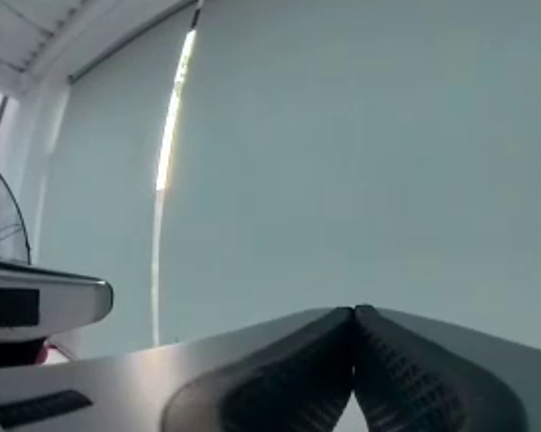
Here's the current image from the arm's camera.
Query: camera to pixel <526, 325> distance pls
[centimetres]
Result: ~63.1 cm
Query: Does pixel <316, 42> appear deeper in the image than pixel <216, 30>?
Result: no
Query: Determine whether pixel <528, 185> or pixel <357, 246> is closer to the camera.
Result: pixel <528, 185>
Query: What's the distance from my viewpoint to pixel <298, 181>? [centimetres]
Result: ~109.1 cm
